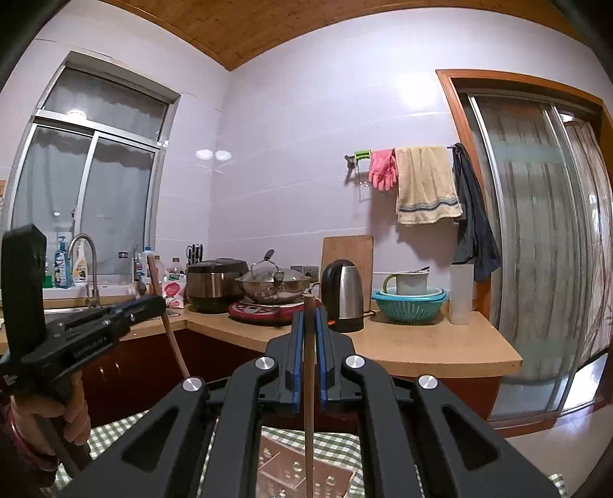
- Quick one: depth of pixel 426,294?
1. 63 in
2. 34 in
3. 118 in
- 2
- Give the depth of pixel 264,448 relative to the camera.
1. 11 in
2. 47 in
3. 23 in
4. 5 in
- 1
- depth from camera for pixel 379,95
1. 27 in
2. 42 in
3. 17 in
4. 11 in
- 2
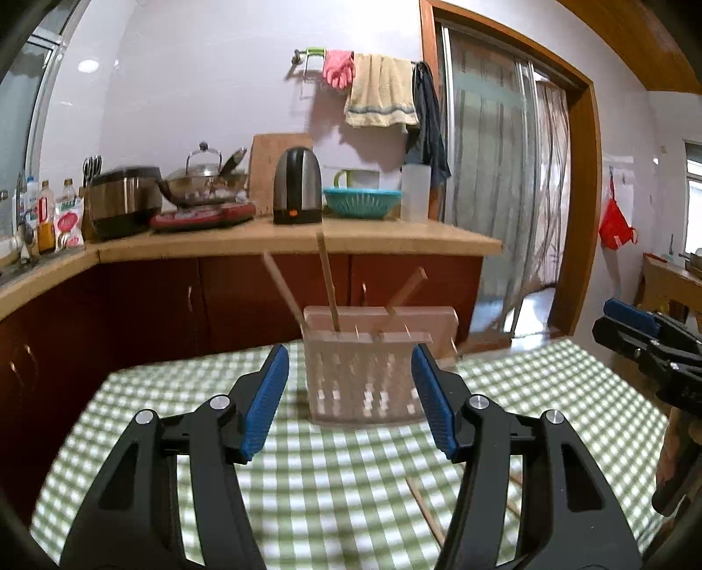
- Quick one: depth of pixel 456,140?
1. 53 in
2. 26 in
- 1
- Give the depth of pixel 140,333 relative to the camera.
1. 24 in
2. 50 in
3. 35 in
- 1
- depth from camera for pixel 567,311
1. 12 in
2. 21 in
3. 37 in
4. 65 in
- 4
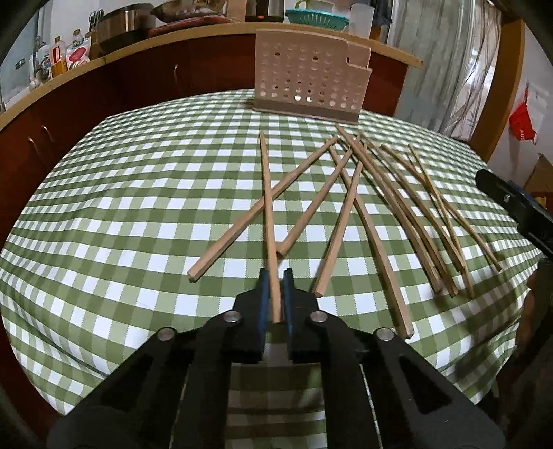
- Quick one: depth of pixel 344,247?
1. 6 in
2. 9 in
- 1
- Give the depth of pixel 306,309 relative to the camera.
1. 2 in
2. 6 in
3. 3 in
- 3
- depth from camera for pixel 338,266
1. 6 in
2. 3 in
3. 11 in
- 1
